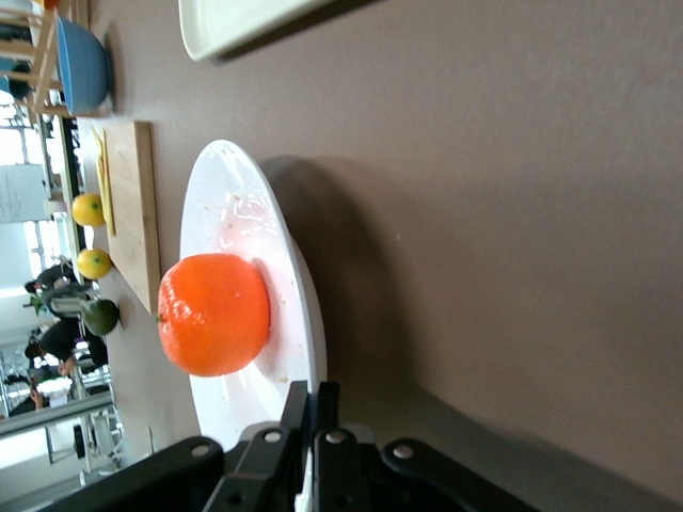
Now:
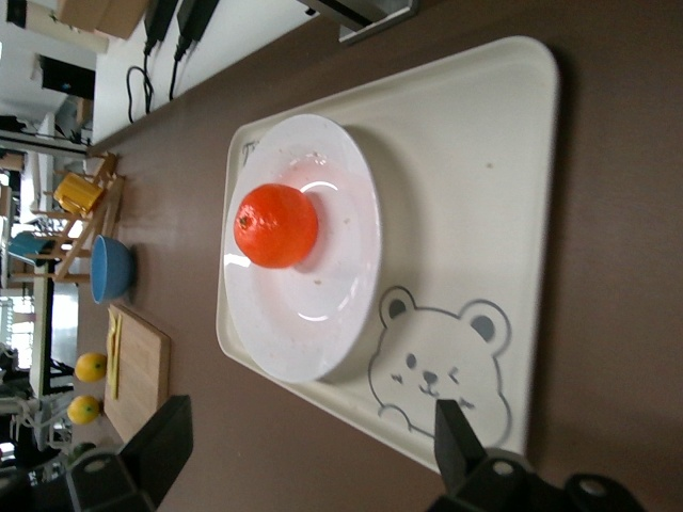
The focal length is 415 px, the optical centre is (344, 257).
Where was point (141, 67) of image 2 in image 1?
out of view
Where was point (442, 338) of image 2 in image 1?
out of view
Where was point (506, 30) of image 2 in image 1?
out of view
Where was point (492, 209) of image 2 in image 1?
out of view
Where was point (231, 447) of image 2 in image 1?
hidden
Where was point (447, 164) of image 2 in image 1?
out of view
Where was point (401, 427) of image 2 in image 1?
out of view
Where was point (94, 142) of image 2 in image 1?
out of view
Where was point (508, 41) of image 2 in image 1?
out of view
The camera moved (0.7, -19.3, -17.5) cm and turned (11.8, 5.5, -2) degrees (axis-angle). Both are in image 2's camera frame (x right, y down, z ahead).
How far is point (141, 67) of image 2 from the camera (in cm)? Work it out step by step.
Match in image 1: out of view, so can't triangulate
Estimated depth ≈ 81.9 cm
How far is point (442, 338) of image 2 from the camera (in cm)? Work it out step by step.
Match in image 1: out of view, so can't triangulate
Estimated depth ≈ 27.0 cm
